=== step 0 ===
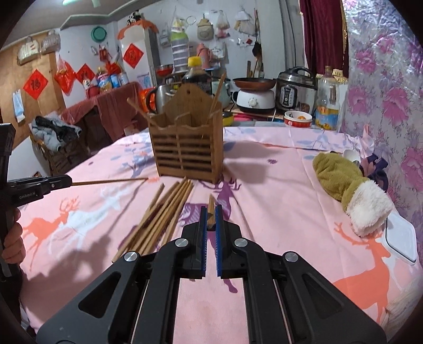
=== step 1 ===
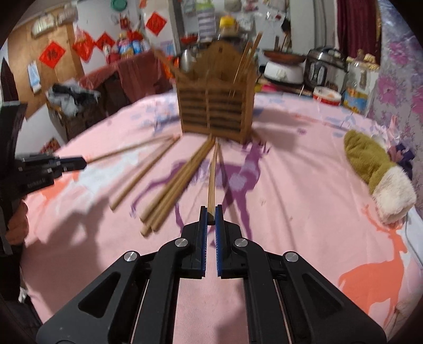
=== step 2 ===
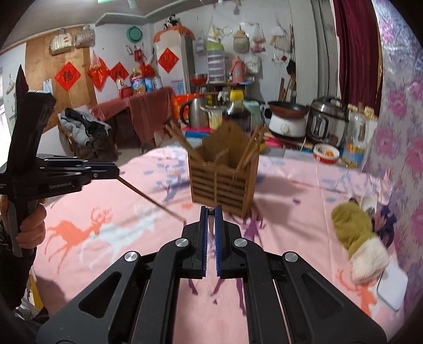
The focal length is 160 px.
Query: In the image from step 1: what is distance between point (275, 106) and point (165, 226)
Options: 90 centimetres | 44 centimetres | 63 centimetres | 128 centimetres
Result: 44 centimetres
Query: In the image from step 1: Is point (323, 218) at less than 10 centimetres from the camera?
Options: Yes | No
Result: No
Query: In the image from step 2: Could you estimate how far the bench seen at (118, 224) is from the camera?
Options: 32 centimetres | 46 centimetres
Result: 32 centimetres
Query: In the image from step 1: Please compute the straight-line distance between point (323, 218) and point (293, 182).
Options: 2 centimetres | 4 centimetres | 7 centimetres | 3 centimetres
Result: 7 centimetres
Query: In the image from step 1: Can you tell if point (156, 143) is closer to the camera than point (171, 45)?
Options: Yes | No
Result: Yes
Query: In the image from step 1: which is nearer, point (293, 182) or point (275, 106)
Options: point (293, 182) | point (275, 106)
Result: point (293, 182)
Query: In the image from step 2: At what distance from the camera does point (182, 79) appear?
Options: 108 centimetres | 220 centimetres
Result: 220 centimetres
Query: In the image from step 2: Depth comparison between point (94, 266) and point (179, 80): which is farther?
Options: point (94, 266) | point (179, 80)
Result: point (179, 80)
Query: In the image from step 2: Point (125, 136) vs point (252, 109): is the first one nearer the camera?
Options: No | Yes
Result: No
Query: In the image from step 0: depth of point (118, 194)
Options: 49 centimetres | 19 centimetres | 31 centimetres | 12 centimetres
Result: 31 centimetres
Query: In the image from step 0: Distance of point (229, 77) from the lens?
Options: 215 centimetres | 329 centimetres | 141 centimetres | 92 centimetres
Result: 215 centimetres
